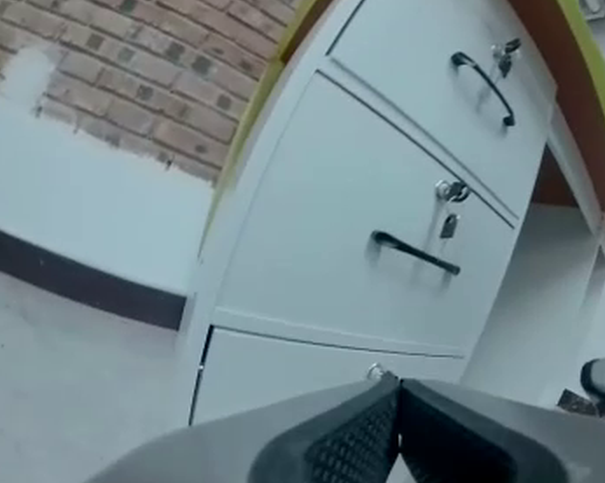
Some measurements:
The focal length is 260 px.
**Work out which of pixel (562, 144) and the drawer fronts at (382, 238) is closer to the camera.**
The drawer fronts at (382, 238).

